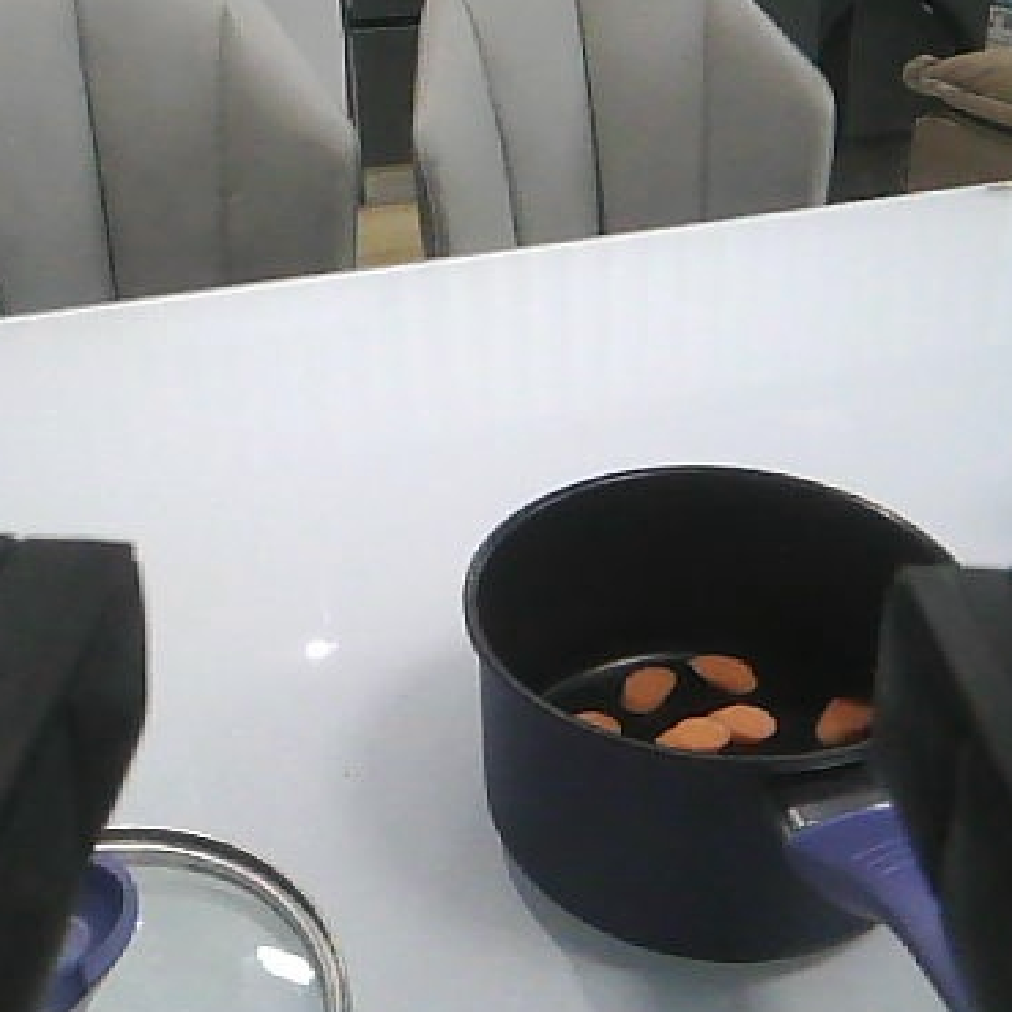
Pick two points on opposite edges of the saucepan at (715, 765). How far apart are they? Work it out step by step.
Real size: about 17.6 cm
Edges: (703, 469), (724, 958)
Size in the image = sqrt((724 - 703)^2 + (958 - 469)^2) = 489 px
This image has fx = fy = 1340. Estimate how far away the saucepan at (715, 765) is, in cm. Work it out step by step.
Depth = focal length * real size / size in the image = 1340 * 17.6 / 489 = 48.2 cm
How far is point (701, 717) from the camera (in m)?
0.511
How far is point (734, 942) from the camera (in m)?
0.406
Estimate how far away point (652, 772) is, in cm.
38.2
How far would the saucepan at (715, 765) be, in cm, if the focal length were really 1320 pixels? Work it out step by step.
Depth = focal length * real size / size in the image = 1320 * 17.6 / 489 = 47.5 cm
